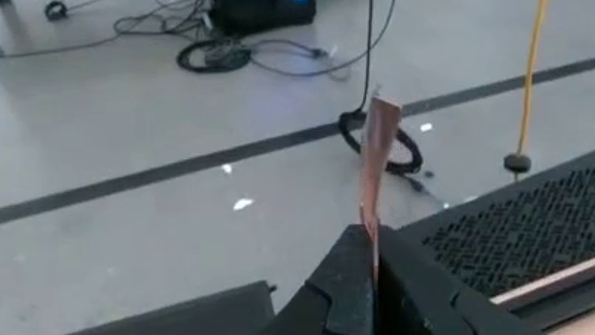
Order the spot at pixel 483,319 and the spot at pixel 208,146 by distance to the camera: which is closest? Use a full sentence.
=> Depth-wise, of the spot at pixel 483,319 and the spot at pixel 208,146, the nearer is the spot at pixel 483,319.
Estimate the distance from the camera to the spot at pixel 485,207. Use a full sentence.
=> The spot at pixel 485,207 has a depth from the camera of 68.9 centimetres.
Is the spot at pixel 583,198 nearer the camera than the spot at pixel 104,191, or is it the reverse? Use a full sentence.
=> Comparing how far the spot at pixel 583,198 and the spot at pixel 104,191 are from the camera, the nearer is the spot at pixel 583,198.
